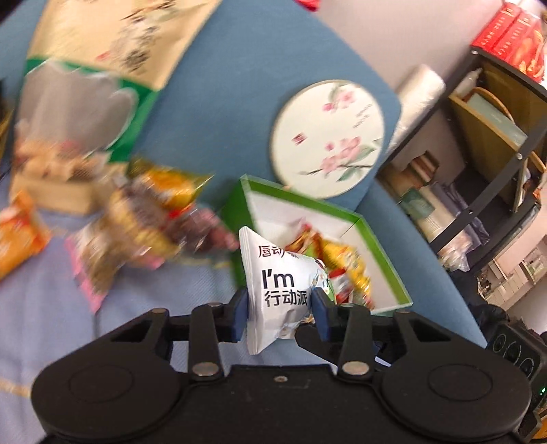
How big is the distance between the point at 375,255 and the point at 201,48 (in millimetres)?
444

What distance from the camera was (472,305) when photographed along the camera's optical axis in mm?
434

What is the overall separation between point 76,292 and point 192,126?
0.233 metres

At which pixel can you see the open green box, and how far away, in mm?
(376, 246), 464 mm

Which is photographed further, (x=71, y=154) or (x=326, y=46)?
(x=326, y=46)

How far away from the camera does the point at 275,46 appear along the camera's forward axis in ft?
0.900

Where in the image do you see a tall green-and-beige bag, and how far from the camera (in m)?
[85, 92], 0.153 m

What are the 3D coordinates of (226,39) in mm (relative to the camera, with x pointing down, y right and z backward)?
(-240, -66, -240)

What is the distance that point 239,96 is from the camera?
292 mm

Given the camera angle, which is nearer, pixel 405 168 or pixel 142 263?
pixel 142 263

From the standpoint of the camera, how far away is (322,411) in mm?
46

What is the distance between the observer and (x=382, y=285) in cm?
43.7

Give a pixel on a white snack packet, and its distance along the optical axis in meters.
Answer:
[280, 287], 0.142 meters

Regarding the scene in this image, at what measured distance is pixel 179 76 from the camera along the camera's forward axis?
240 mm

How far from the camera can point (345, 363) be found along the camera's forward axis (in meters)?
0.062

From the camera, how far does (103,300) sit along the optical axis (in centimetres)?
18.0

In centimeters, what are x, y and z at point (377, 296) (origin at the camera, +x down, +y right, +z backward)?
(11.6, 18.1, -44.1)

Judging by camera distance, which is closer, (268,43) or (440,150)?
(268,43)

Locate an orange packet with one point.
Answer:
[17,239]

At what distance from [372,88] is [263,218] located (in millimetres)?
315

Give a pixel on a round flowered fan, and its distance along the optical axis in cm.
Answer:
[328,137], 36.9 cm

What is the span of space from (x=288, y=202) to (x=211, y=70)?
235 millimetres
